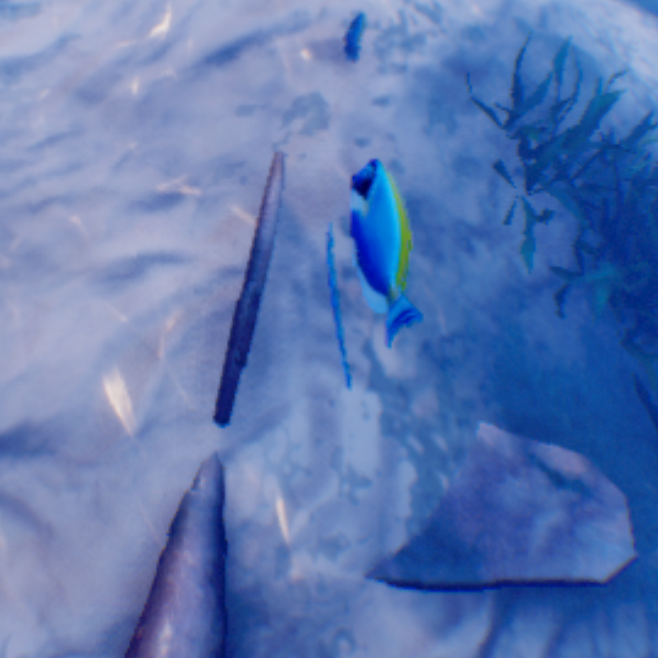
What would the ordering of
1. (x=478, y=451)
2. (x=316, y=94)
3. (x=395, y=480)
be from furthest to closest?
1. (x=316, y=94)
2. (x=478, y=451)
3. (x=395, y=480)

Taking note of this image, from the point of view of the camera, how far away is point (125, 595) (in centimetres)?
475

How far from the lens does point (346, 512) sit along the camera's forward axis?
211 inches

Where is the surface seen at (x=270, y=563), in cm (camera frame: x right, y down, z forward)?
(-41, 137, 509)

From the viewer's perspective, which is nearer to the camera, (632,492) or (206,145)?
(206,145)

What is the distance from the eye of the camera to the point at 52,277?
5.30 metres

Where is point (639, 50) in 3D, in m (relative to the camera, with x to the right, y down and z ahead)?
(3.48, -3.28, 9.59)

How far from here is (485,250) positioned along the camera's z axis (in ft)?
21.7

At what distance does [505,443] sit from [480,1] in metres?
4.03

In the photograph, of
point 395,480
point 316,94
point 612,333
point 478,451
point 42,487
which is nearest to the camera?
point 42,487

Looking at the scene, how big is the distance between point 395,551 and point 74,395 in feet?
7.27

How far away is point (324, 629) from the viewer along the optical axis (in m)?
5.11

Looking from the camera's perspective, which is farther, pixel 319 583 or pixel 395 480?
pixel 395 480

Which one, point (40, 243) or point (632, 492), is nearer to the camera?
point (40, 243)

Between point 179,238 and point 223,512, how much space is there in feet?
6.26

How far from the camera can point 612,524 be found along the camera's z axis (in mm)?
5902

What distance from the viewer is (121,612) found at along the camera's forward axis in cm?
473

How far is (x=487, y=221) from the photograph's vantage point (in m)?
6.72

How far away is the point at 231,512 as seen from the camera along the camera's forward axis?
5079 mm

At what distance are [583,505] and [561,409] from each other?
0.82m

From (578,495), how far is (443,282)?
5.33 ft

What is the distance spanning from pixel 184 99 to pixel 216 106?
29 cm

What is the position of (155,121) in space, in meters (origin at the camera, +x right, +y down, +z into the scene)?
(-1.43, -1.73, 6.20)
